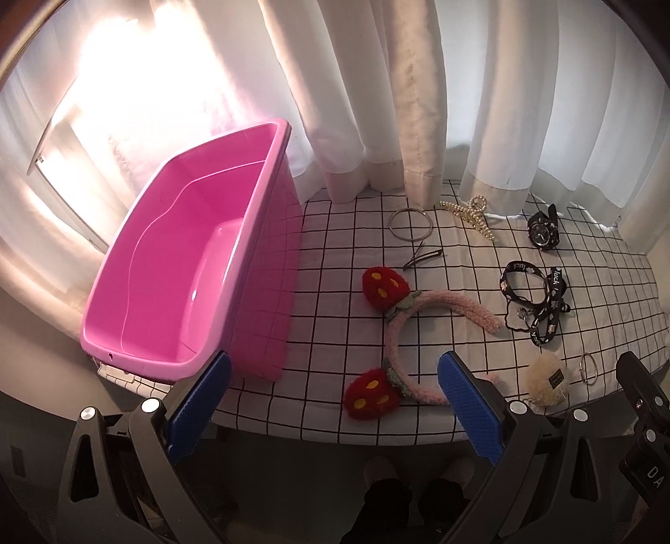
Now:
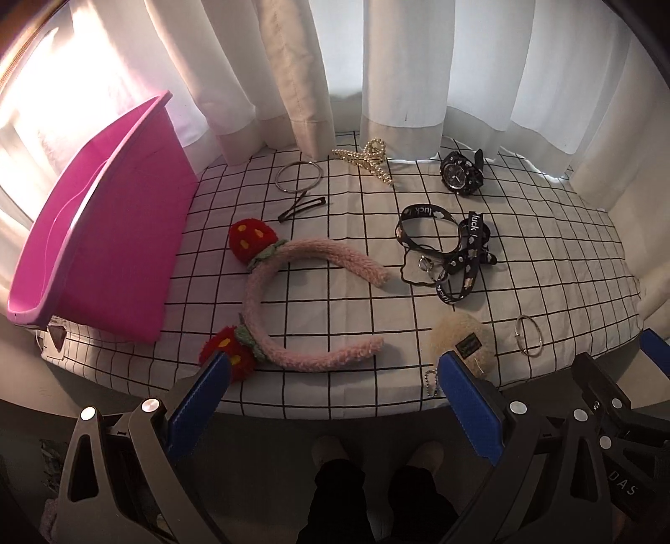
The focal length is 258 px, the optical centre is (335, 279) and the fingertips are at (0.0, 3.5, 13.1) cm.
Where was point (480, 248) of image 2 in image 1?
[560, 300]
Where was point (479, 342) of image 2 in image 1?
[562, 376]
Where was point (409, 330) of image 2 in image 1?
[512, 367]
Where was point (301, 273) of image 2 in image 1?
[429, 320]
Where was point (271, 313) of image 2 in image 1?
[406, 355]
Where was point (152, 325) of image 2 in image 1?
[278, 364]
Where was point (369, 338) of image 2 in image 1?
[490, 376]
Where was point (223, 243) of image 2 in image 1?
[347, 285]
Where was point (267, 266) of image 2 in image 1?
[406, 314]
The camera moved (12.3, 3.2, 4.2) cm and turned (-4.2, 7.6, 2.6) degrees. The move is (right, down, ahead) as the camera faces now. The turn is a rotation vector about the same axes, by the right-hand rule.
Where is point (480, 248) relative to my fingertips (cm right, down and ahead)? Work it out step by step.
Same point in image 1: (560, 300)
Lens distortion: too large to triangulate
Estimated depth ≈ 27.3 cm
Right of the camera ≈ 17.5 cm
Down from the camera ≈ -3.7 cm
Offset = (right, down, depth) - fingertips = (17.5, -3.7, 27.3) - (0.0, 3.5, 13.1) = (17.5, -7.2, 14.2) cm
Would closing now pinch that exact spot? no
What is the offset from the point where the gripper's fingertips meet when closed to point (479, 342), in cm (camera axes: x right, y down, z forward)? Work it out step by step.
Same point in image 1: (562, 376)
Lens distortion: too large to triangulate
Estimated depth ≈ 21.0 cm
Right of the camera ≈ 13.6 cm
Down from the camera ≈ 5.9 cm
Offset = (right, down, depth) - fingertips = (13.6, 5.9, 21.0) - (0.0, 3.5, 13.1) = (13.6, 2.4, 7.9) cm
Would closing now pinch that exact spot? no
